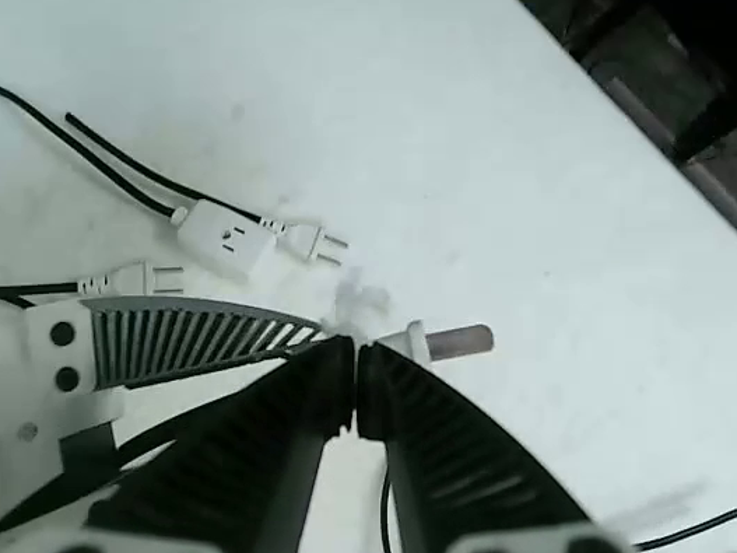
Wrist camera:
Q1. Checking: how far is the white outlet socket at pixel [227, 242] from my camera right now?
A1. approximately 35.0 cm

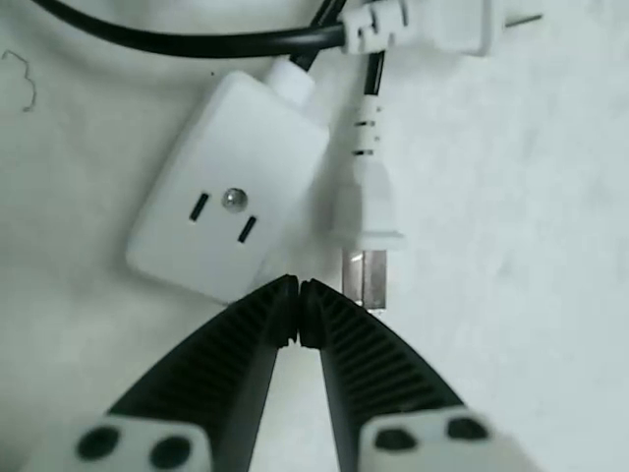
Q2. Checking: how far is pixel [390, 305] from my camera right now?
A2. approximately 13.5 cm

